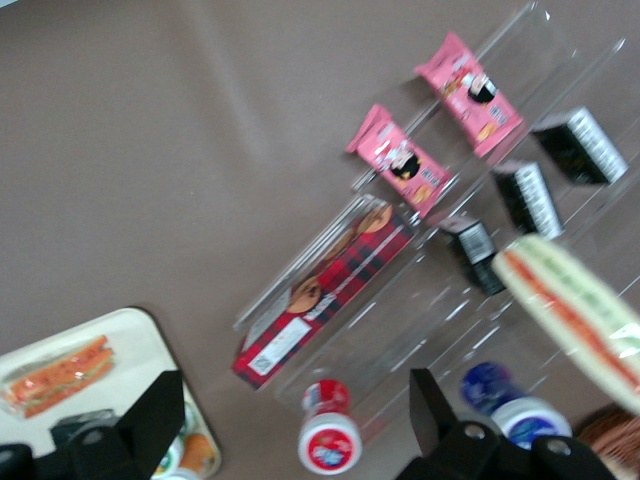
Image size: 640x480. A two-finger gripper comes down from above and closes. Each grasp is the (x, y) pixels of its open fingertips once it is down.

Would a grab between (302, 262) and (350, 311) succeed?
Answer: Yes

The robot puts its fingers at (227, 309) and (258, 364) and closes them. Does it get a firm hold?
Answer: No

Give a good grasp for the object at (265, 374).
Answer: [[298, 274], [341, 312]]

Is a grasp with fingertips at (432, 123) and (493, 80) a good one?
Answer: Yes

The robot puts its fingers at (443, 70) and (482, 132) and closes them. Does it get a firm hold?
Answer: No

